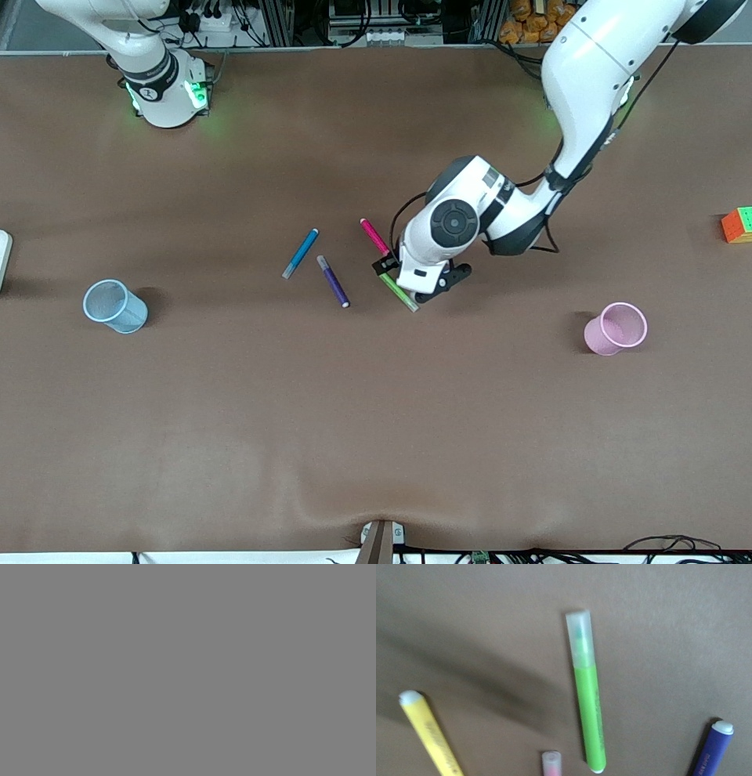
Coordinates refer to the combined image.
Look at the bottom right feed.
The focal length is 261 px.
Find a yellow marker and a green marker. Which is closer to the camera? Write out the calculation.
Yellow marker: at (438, 751), depth ≈ 20.7 cm
Green marker: at (588, 701), depth ≈ 18.6 cm
Depths: 18.6 < 20.7
Closer: green marker
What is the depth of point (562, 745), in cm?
21.8
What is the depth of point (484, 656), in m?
0.18
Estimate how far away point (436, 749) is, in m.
0.20
